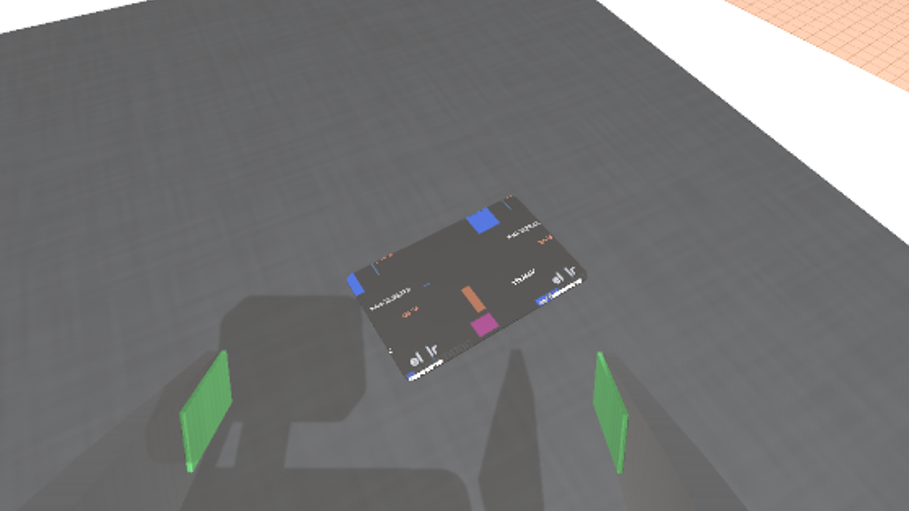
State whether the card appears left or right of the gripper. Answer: right
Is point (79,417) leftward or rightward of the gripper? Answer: left
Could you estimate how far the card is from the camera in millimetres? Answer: 246
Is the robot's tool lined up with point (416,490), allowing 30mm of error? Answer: no
